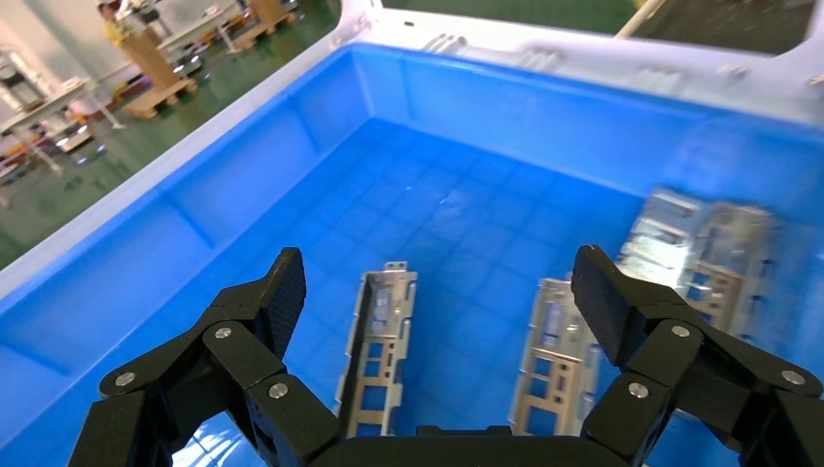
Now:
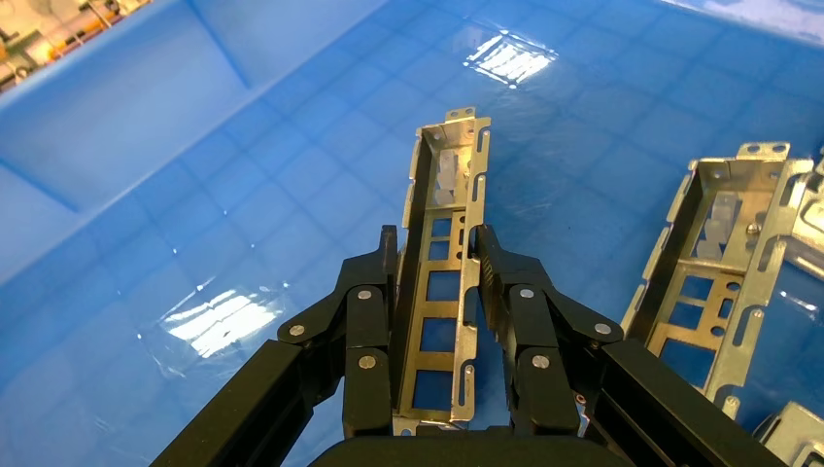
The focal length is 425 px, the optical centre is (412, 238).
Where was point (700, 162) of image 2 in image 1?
[545, 281]
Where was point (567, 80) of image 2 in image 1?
[457, 221]
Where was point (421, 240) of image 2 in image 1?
[359, 360]
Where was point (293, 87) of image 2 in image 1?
[249, 241]
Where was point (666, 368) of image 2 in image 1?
on the gripper
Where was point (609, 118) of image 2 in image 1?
[488, 249]
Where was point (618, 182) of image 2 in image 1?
[498, 298]
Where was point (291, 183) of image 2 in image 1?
hidden
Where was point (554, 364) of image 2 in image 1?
on the gripper
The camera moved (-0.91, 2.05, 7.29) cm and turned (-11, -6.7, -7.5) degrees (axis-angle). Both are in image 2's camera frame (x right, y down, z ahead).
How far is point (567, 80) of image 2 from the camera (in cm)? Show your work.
Same point in image 1: (457, 221)
Lens distortion: small
Corrected for the turn = (457, 221) rotated by (11, 6.7, 7.5) degrees = (517, 146)
Parallax in y = 146 - 80 = 66 px
Pixels from centre = 146 - 238 = -92 px
Depth = (focal length * move down - pixels from centre * move ahead) / parallax = (425 * 2.05 - (-92) * 7.29) / 66 = (871.25 - (-670.68)) / 66 = 1541.93 / 66 = 23.4 cm
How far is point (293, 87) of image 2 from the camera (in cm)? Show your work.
Same point in image 1: (249, 241)
Lens distortion: small
Corrected for the turn = (249, 241) rotated by (11, 6.7, 7.5) degrees = (307, 142)
Parallax in y = 142 - 87 = 55 px
Pixels from centre = 142 - 238 = -96 px
Depth = (focal length * move down - pixels from centre * move ahead) / parallax = (425 * 2.05 - (-96) * 7.29) / 55 = (871.25 - (-699.84)) / 55 = 1571.09 / 55 = 28.6 cm
